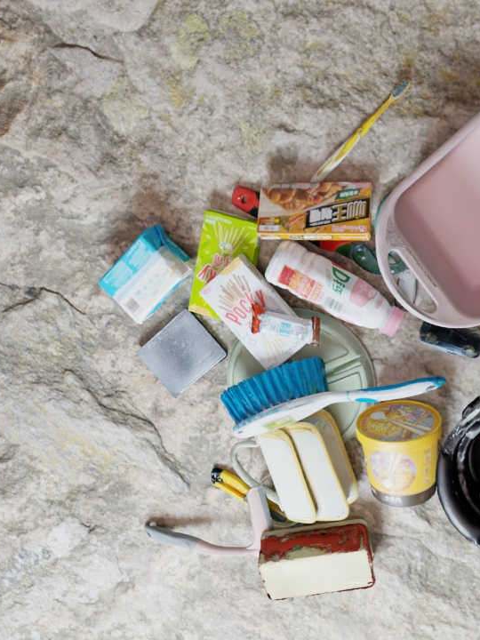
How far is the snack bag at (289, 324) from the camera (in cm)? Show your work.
Opposite edges: (252, 317), (319, 331)
Physical span ≈ 9.4 cm
Apparent span = √((319 − 252)² + (331 − 317)²) = 68 px
Focal length ≈ 820 px
Depth = focal length × physical span / apparent span = 820 × 9.4 / 68 = 113.4 cm
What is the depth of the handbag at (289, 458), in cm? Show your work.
Opposite edges: (236, 473), (340, 433)
Physical span ≈ 16.5 cm
Apparent span = √((340 − 236)² + (473 − 433)²) = 111 px
Depth = focal length × physical span / apparent span = 820 × 16.5 / 111 = 121.9 cm
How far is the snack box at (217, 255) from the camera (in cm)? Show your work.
Opposite edges: (234, 214), (215, 318)
Physical span ≈ 15.3 cm
Apparent span = √((234 − 215)² + (318 − 214)²) = 106 px
Depth = focal length × physical span / apparent span = 820 × 15.3 / 106 = 118.4 cm
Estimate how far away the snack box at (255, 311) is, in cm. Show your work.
Opposite edges: (220, 272), (295, 353)
Physical span ≈ 15.7 cm
Apparent span = √((295 − 220)² + (353 − 272)²) = 110 px
Depth = focal length × physical span / apparent span = 820 × 15.7 / 110 = 117.0 cm
